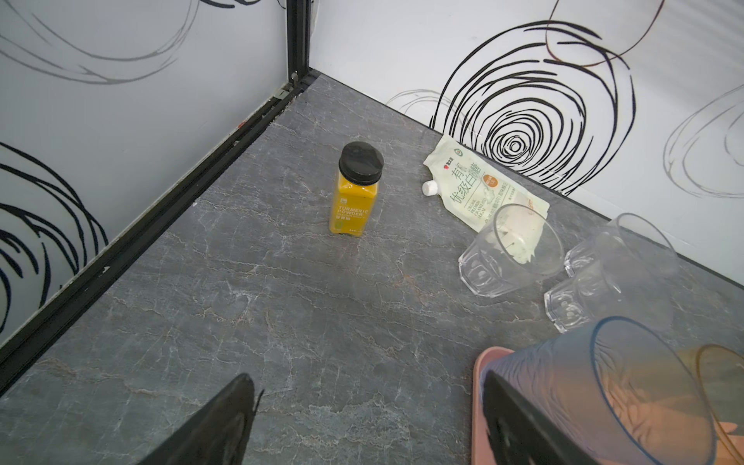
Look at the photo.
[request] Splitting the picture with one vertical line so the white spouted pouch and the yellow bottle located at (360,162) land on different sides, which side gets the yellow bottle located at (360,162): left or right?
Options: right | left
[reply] left
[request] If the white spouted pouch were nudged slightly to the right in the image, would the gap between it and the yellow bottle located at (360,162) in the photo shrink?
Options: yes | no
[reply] no
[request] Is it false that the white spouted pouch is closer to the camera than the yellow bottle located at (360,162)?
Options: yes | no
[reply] yes
